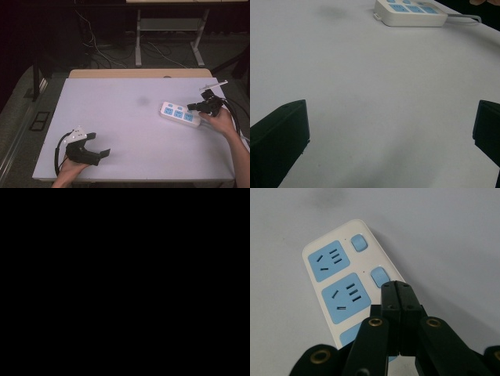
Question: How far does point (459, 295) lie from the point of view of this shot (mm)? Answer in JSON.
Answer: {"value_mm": 149}

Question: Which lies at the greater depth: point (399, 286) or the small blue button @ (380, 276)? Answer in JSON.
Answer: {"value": "small blue button @ (380, 276)"}

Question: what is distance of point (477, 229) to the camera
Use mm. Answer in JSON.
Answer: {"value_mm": 170}

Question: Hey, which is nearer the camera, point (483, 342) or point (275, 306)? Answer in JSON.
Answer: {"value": "point (483, 342)"}

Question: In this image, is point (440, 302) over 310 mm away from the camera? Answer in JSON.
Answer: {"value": false}

